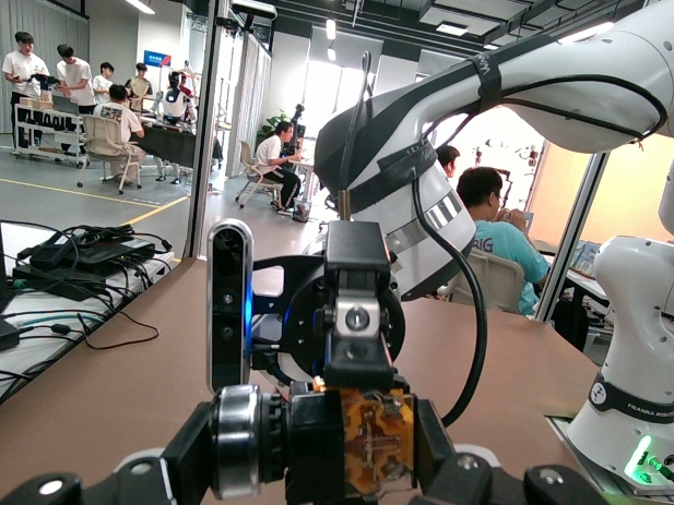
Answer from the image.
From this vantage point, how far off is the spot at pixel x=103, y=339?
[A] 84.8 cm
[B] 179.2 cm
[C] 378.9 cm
[A]
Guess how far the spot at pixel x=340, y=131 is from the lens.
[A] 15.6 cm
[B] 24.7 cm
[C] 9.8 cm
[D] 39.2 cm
[D]
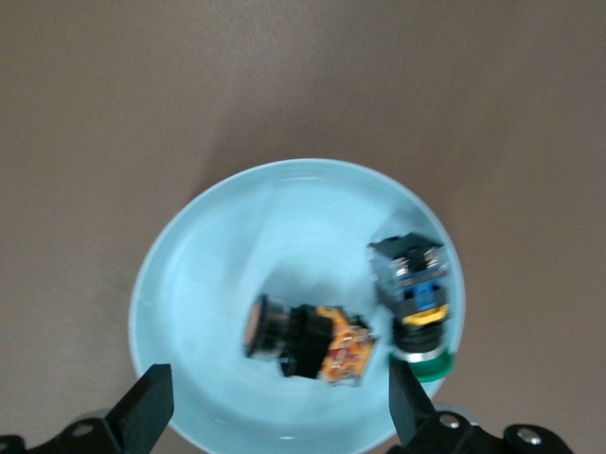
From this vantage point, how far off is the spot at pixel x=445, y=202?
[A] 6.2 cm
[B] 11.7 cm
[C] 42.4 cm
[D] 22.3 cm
[D]
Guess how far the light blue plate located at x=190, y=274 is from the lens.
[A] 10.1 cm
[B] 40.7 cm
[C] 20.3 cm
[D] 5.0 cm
[C]
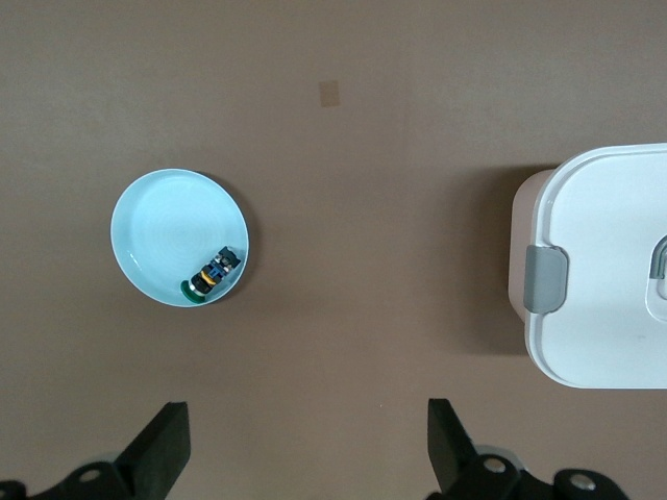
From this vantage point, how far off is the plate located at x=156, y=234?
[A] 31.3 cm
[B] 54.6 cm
[B]
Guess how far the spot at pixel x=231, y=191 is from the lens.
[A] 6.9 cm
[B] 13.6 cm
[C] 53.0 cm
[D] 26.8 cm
[C]
